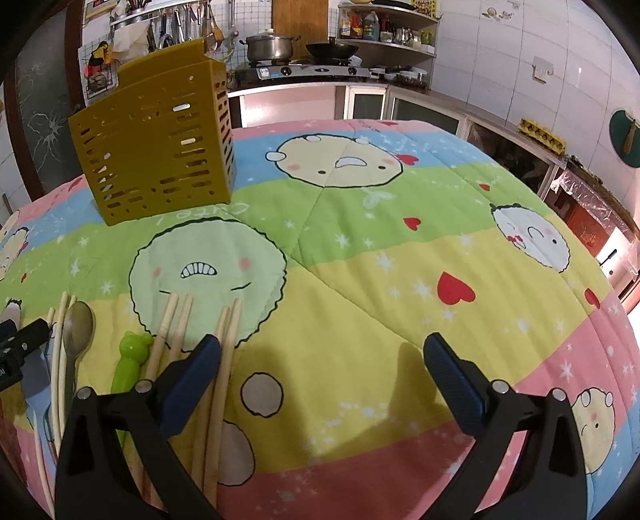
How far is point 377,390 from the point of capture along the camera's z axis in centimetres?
10.3

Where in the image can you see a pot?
(271, 48)

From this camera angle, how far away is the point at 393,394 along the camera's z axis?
0.334 feet

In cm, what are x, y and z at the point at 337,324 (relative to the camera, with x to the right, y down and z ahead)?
(0.9, 3.3, 12.8)

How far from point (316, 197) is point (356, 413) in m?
0.167

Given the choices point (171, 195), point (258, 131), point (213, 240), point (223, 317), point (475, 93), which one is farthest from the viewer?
point (475, 93)

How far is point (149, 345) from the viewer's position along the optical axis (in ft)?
0.365

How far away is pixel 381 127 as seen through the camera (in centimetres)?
34.5

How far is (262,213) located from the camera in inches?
7.52

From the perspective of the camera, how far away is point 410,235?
17.0cm

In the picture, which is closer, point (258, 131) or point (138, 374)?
point (138, 374)

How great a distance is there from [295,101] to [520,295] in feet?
4.089

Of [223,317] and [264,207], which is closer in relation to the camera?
[223,317]

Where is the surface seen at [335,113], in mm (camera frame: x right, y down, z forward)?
(80, -841, 1207)

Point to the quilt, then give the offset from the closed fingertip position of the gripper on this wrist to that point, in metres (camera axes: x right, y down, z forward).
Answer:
[400,256], offset (0.052, -0.041, 0.028)

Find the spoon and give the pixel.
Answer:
(77, 332)

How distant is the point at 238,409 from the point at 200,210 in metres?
0.168

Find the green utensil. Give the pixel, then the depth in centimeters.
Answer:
(130, 360), 9.8 centimeters

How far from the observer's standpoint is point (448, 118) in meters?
0.993

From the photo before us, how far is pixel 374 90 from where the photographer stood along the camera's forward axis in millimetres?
1157

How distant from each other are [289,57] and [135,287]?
1.345 metres
